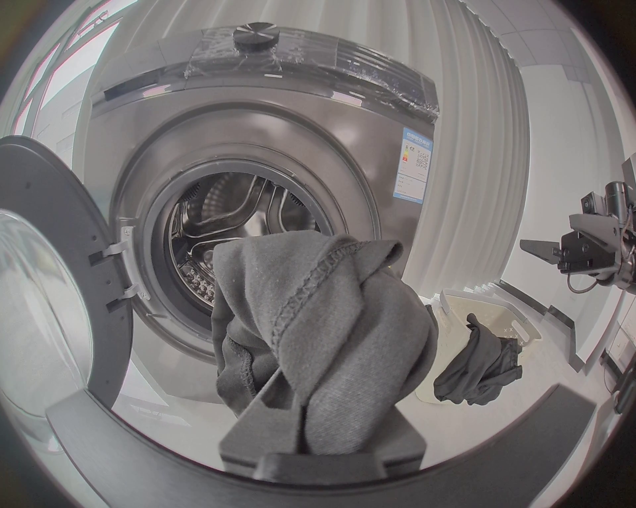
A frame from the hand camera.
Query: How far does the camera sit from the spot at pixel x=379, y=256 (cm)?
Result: It's 7.1 cm away.
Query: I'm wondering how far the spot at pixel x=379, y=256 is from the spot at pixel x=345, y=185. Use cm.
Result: Approximately 18.3 cm.
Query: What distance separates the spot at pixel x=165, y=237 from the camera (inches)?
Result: It's roughly 9.1 in from the lens.
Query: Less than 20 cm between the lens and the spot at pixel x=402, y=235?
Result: No
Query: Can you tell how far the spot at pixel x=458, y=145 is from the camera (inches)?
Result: The spot at pixel x=458, y=145 sits about 26.3 in away.
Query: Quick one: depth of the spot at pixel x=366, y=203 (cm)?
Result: 24.1 cm or so.
